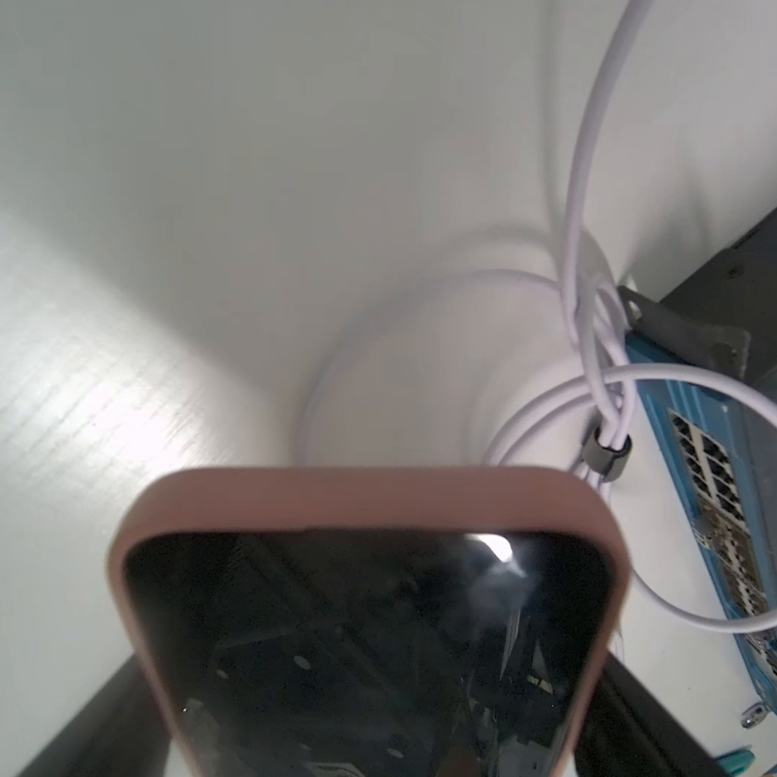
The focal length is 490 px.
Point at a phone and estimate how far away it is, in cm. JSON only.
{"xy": [318, 700], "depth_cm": 8.4}
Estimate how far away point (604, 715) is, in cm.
7.7
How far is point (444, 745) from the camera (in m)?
0.090
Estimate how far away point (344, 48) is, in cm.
10.7
